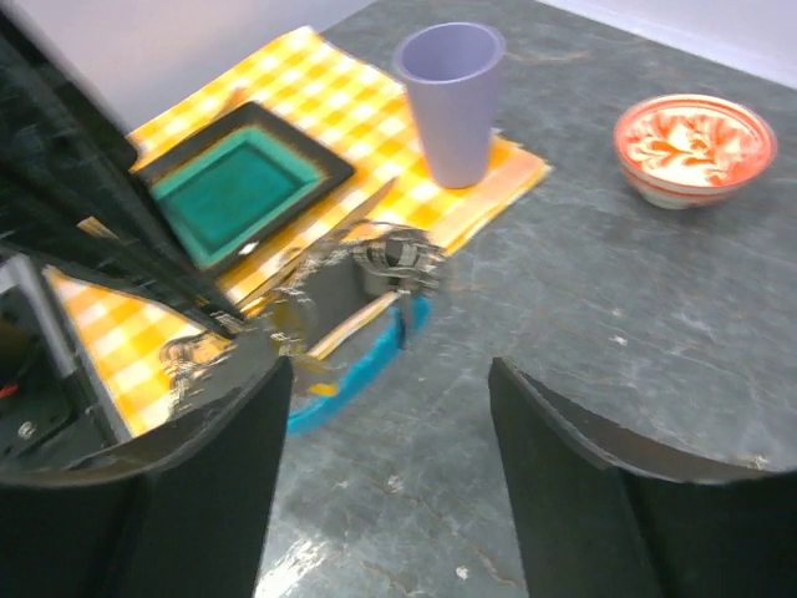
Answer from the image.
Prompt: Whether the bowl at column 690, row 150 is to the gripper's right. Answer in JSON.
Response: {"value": true}

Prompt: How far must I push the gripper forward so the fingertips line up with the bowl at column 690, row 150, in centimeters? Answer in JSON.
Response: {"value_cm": 30.4}

